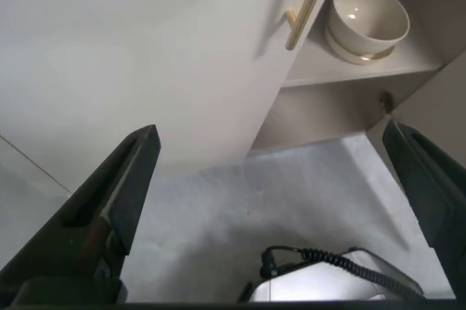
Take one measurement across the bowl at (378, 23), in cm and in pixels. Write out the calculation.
True size ~ 15.1 cm
Edges: (330, 10), (408, 31)
Size in the image = sqrt((408 - 330)**2 + (31 - 10)**2) = 81 px
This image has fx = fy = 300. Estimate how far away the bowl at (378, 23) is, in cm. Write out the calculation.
Depth = focal length * true size / size in the image = 300 * 15.1 / 81 = 55.9 cm
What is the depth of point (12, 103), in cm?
34.0
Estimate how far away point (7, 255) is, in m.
0.434
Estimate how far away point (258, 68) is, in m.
0.423
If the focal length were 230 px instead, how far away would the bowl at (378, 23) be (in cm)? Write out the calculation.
Depth = focal length * true size / size in the image = 230 * 15.1 / 81 = 42.9 cm
